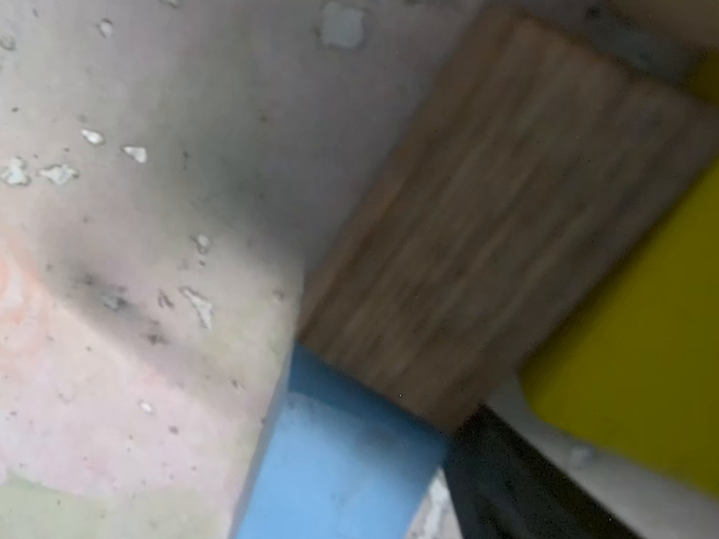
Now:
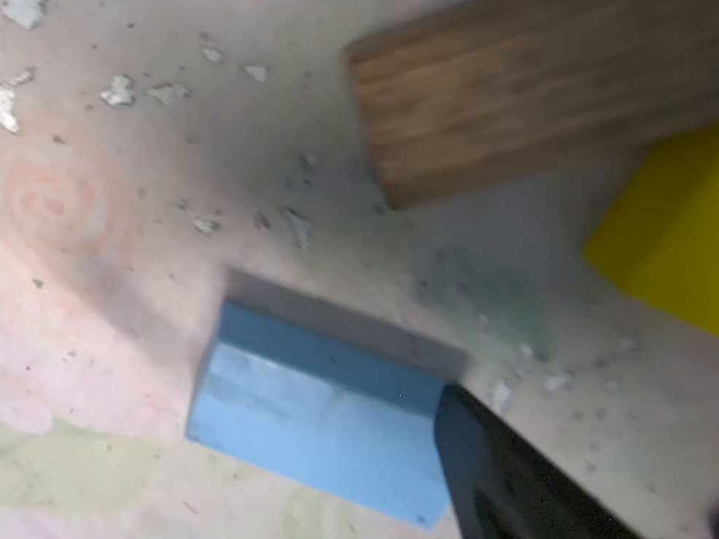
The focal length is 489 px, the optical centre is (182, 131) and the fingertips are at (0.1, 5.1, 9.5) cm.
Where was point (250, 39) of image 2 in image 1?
[125, 120]
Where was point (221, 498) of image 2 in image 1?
out of view
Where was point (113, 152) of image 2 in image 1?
[18, 229]
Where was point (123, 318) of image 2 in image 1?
[52, 385]
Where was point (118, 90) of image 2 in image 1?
[14, 171]
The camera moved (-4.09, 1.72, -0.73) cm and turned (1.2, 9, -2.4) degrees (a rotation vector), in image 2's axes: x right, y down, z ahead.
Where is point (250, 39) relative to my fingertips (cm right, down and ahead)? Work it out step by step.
In image 1: (125, 120)
Lens distortion: small
With the camera's turn undone = (125, 120) rotated by (-1.2, -9, 2.4) degrees = (45, 126)
Parallax in x = 45 - 250 = -205 px
Pixels from centre = 45 - 182 = -137 px
Depth = (focal length * move right - pixels from centre * move ahead) / parallax = (489 * (-4.09) - (-137) * (-0.73)) / (-205) = (-2000.01 - 100.01) / (-205) = -2100.02 / (-205) = 10.2 cm
Right of the camera = (x - centre x) * depth / focal length = (250 - 182) * 10.2 / 489 = 1.4 cm
Down from the camera = (y - centre y) * depth / focal length = (39 - 131) * 10.2 / 489 = -1.9 cm
From the fingertips = (right, down, depth) - fingertips = (1.4, -1.9, 10.2) - (0.1, 5.1, 9.5) = (1.3, -7.0, 0.7) cm
Would closing now pinch that exact spot? no
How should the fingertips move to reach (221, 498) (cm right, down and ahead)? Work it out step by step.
In image 1: out of view, so can't triangulate
Estimated depth ≈ 13.7 cm
Right of the camera ≈ 1.1 cm
Down from the camera ≈ 9.6 cm
From the fingertips = (right, down, depth) - fingertips = (1.1, 9.6, 13.7) - (0.1, 5.1, 9.5) = (1.0, 4.5, 4.2) cm
Would closing now pinch that exact spot? no
